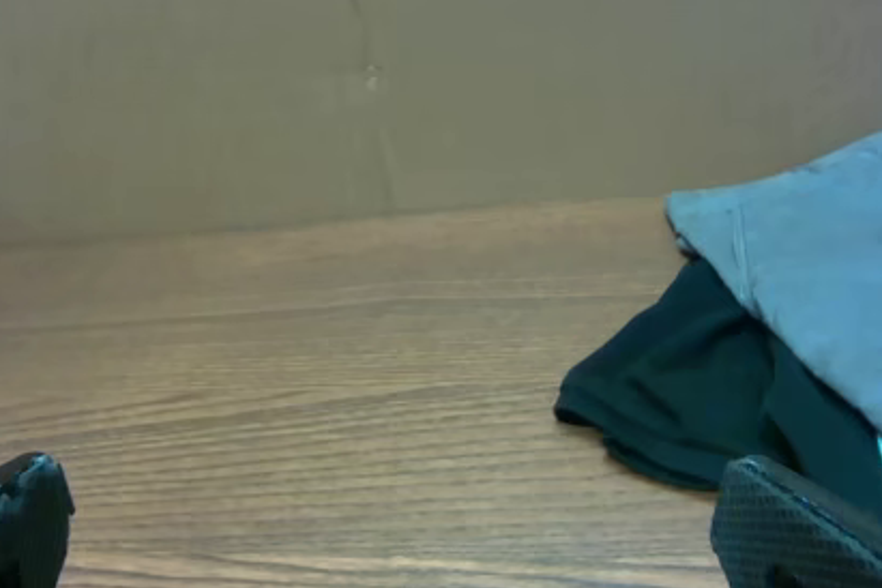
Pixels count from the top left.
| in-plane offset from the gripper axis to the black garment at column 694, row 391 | 14.9 cm to the right, then 14.1 cm down. |
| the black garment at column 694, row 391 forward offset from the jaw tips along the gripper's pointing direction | 21.0 cm. |
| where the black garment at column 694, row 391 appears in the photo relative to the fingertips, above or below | Above. |
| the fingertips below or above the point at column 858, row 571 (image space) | Above. |
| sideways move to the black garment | 14.9 cm to the right. |
